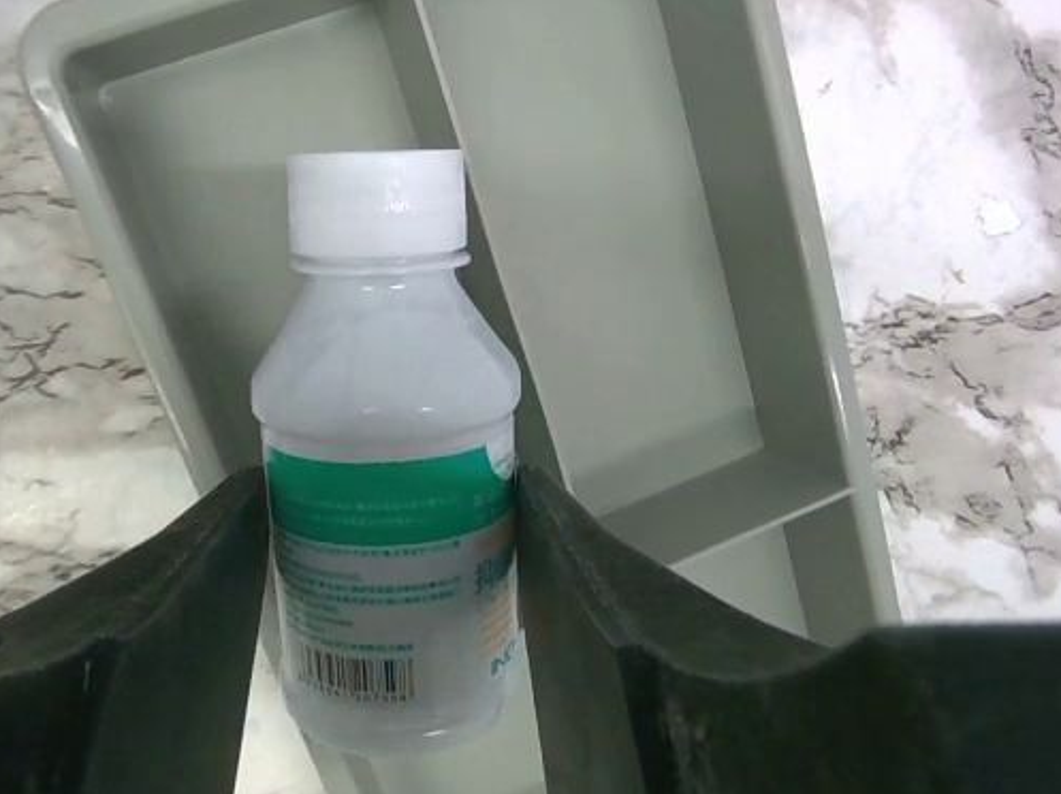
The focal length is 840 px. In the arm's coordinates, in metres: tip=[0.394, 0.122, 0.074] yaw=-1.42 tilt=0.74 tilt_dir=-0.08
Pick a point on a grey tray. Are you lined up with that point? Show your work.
Grey tray: at (566, 20)
Going straight down, the gripper lands at: (394, 486)
Gap right in the picture ≈ 0.051 m
Gap up in the picture ≈ 0.094 m
Picture right, in the arm's axes = (cos(yaw), sin(yaw)) = (cos(-1.42), sin(-1.42)) = (0.150, -0.989)
Picture up, in the arm's axes = (-sin(yaw), cos(yaw)) = (0.989, 0.150)
Move = gap right * picture right + gap up * picture up = 0.051 * (0.150, -0.989) + 0.094 * (0.989, 0.150) = (0.101, -0.036) m
Target = tip + move = (0.394, 0.122) + (0.101, -0.036) = (0.495, 0.086) m
Length of the move = sqrt(0.101^2 + (-0.036)^2) = 0.107 m
Lined up (within 0.02 m)? 0.107 >= 0.02, so no
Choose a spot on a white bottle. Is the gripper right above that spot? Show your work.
White bottle: at (387, 387)
Going straight down, the gripper lands at: (394, 486)
Gap right in the picture ≈ -0.004 m
Gap up in the picture ≈ 0.022 m
Picture right, in the arm's axes = (cos(yaw), sin(yaw)) = (cos(-1.42), sin(-1.42)) = (0.150, -0.989)
Picture up, in the arm's axes = (-sin(yaw), cos(yaw)) = (0.989, 0.150)
Move = gap right * picture right + gap up * picture up = -0.004 * (0.150, -0.989) + 0.022 * (0.989, 0.150) = (0.021, 0.007) m
Target = tip + move = (0.394, 0.122) + (0.021, 0.007) = (0.415, 0.129) m
Length of the move = sqrt(0.021^2 + 0.007^2) = 0.022 m
Lined up (within 0.02 m)? 0.022 >= 0.02, so no
